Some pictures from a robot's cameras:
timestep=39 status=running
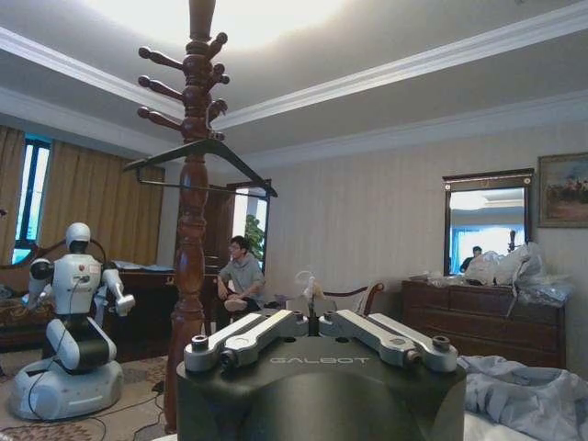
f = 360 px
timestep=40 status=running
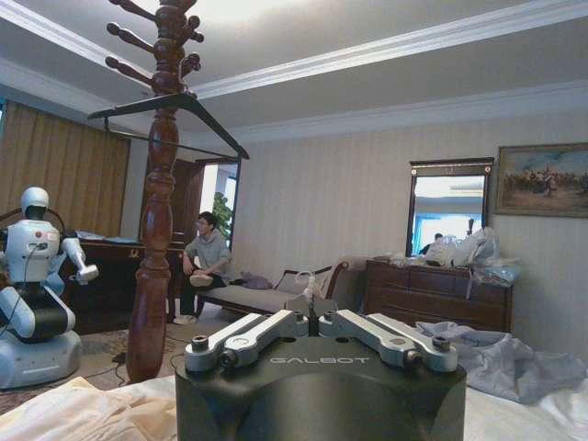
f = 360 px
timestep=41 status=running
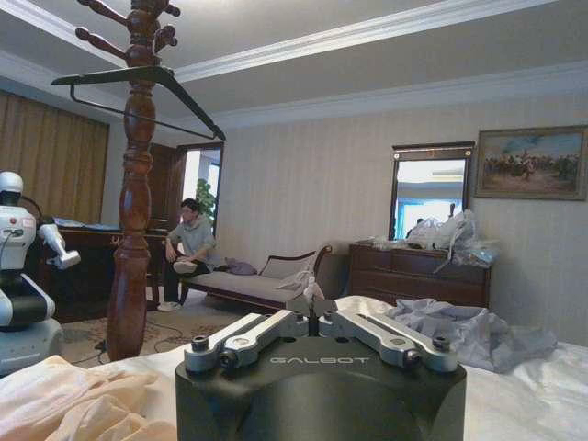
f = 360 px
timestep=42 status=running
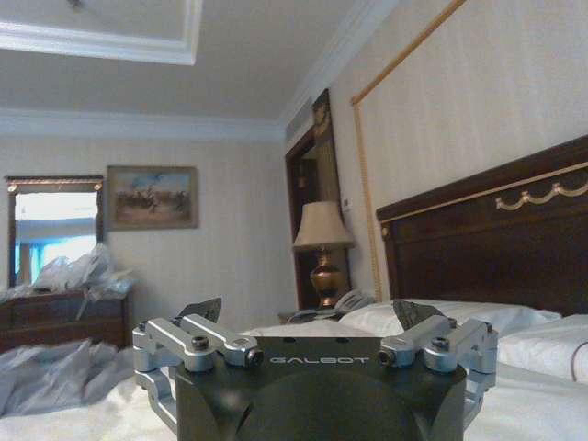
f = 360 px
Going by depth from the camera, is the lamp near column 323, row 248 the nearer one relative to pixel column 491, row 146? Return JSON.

{"answer": false}

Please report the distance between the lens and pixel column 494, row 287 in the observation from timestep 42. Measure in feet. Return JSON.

{"answer_ft": 4.6}

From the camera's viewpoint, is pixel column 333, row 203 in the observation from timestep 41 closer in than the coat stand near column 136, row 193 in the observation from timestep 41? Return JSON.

{"answer": false}

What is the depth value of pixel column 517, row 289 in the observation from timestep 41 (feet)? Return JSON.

{"answer_ft": 9.9}

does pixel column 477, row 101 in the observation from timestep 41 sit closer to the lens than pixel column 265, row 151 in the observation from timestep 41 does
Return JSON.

{"answer": true}

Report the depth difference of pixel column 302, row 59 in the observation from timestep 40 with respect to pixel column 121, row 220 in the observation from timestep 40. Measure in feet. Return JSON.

{"answer_ft": -7.5}

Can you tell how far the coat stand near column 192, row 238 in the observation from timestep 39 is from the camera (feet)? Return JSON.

{"answer_ft": 3.3}

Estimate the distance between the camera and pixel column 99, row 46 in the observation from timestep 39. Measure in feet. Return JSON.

{"answer_ft": 9.2}

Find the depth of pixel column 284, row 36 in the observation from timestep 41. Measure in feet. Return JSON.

{"answer_ft": 10.1}

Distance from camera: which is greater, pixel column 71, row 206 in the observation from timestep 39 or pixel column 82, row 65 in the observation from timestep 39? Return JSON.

{"answer": "pixel column 71, row 206 in the observation from timestep 39"}

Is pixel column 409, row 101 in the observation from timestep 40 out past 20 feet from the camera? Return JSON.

{"answer": false}

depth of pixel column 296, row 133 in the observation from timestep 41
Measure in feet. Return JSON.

{"answer_ft": 14.2}

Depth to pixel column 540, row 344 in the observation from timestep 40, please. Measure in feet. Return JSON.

{"answer_ft": 9.5}

